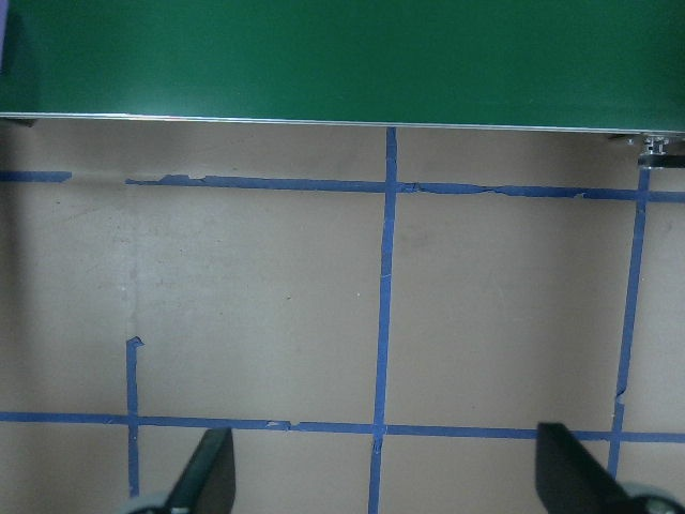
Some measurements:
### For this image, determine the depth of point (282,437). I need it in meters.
0.499 meters, roughly.

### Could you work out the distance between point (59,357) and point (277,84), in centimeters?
It comes to 34.4 centimeters.

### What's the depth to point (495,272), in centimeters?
I'd say 47.9 centimeters.

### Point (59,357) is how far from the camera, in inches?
Around 19.3 inches.

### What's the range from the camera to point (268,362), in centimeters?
The camera is 49.0 centimeters from point (268,362).

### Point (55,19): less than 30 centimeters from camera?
no

